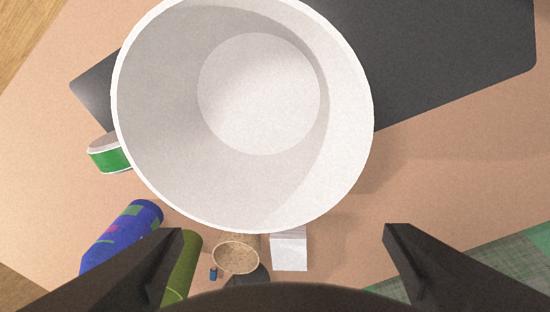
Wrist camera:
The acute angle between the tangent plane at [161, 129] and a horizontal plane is 75°.
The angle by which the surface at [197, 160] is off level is 75°.
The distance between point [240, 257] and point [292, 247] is 4 inches.
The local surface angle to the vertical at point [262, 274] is 0°.
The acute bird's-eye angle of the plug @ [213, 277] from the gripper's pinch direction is 78°.
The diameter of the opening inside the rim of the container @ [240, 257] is 3 inches.
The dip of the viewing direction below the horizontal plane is 61°.
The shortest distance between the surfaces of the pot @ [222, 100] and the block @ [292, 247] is 5 inches.
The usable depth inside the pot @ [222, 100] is 4 inches.
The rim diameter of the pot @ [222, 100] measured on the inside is 8 inches.
